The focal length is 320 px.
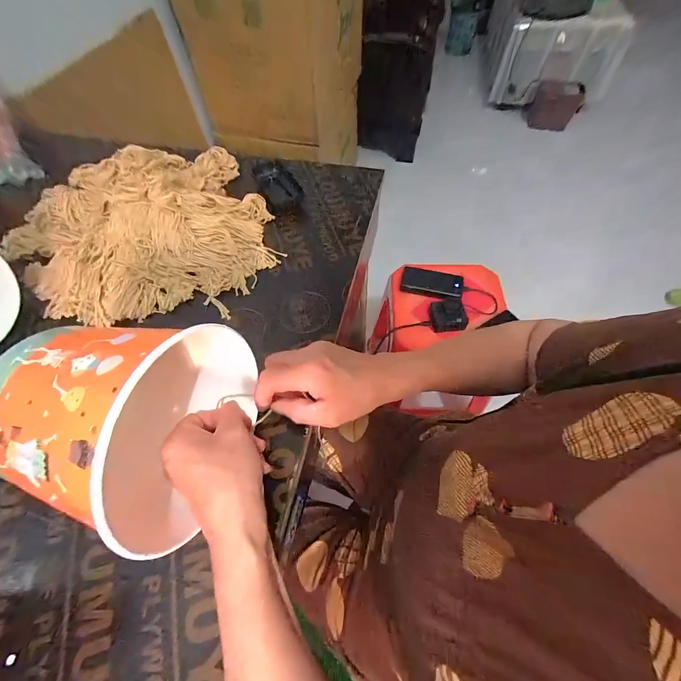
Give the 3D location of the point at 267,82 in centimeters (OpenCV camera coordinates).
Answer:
(-22.3, -78.4, 97.2)

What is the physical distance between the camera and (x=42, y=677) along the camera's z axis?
9.31 inches

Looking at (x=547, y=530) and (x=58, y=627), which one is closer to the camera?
(x=547, y=530)

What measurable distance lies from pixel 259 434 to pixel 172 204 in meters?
0.34

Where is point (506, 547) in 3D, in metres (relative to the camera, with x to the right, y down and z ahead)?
(0.103, 0.129, 0.199)

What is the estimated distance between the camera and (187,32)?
0.90m

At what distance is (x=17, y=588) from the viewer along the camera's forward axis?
0.26 m

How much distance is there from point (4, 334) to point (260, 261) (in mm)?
306

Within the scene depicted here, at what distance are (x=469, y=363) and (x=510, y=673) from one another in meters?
0.26

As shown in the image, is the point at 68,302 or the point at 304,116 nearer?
the point at 68,302

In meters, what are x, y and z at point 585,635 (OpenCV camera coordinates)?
(0.107, 0.128, 0.139)

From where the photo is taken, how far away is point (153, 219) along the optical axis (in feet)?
1.39

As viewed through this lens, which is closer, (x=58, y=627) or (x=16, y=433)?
(x=16, y=433)

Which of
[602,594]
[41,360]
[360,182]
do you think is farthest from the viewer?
[360,182]

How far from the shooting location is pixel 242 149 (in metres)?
1.29

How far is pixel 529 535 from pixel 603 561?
0.04 m

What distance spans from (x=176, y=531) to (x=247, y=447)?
8.3 centimetres

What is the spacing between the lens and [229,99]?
3.554ft

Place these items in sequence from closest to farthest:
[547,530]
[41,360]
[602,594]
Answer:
[602,594], [547,530], [41,360]

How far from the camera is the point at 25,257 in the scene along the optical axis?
443 mm

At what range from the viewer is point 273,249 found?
45.1cm

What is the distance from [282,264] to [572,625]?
42.4 cm

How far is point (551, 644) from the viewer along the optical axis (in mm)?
145
